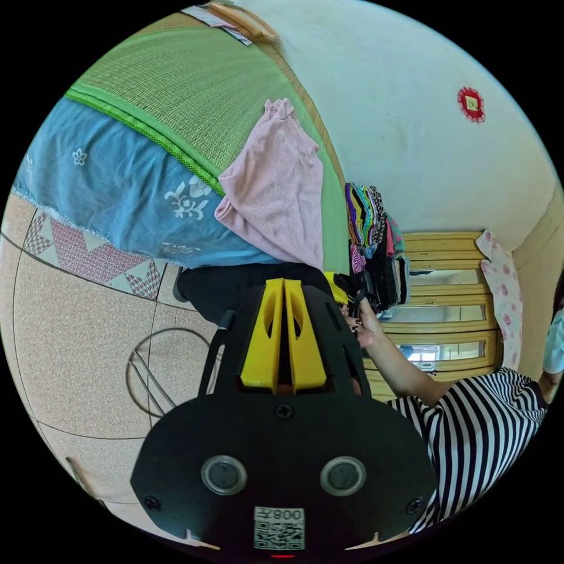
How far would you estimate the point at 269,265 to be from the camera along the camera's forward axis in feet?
1.349
